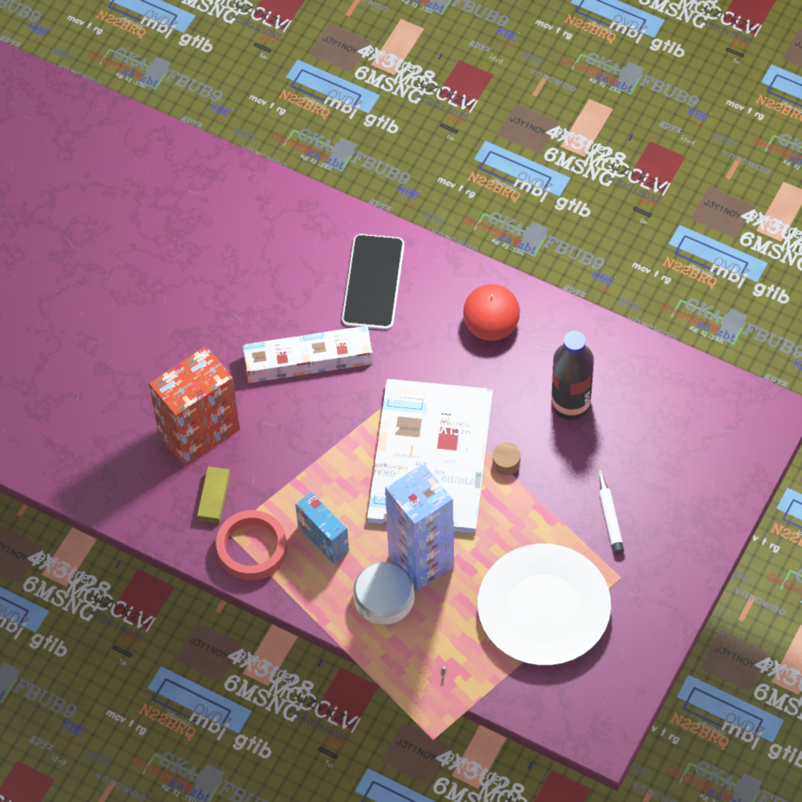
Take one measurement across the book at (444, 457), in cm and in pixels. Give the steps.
True size ≈ 15.5 cm
Edge pixels: (377, 449), (484, 462)
Size in pixels = sqrt((484 - 377)^2 + (462 - 449)^2) = 108 px
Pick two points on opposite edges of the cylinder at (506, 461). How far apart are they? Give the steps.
True size ≈ 4.6 cm
Edge pixels: (506, 443), (506, 475)
Size in pixels = 475 - 443 = 32 px
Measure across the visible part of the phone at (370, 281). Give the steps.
True size ≈ 7.5 cm
Edge pixels: (348, 278), (398, 285)
Size in pixels = sqrt((398 - 348)^2 + (285 - 278)^2) = 50 px
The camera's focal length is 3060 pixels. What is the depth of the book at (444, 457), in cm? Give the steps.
Distance = focal length * true size / size in pixels = 3060 * 15.5 / 108 = 439.2 cm
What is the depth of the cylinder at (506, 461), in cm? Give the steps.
Distance = focal length * true size / size in pixels = 3060 * 4.6 / 32 = 439.9 cm
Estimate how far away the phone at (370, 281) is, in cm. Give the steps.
Distance = focal length * true size / size in pixels = 3060 * 7.5 / 50 = 459.0 cm
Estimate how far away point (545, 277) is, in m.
5.353
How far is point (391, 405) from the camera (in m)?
4.441
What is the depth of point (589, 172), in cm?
545.5
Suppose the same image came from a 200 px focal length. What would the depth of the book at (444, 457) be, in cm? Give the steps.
Distance = focal length * true size / size in pixels = 200 * 15.5 / 108 = 28.7 cm
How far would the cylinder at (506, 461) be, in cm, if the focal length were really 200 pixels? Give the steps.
Distance = focal length * true size / size in pixels = 200 * 4.6 / 32 = 28.7 cm
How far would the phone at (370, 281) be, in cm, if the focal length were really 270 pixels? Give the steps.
Distance = focal length * true size / size in pixels = 270 * 7.5 / 50 = 40.5 cm
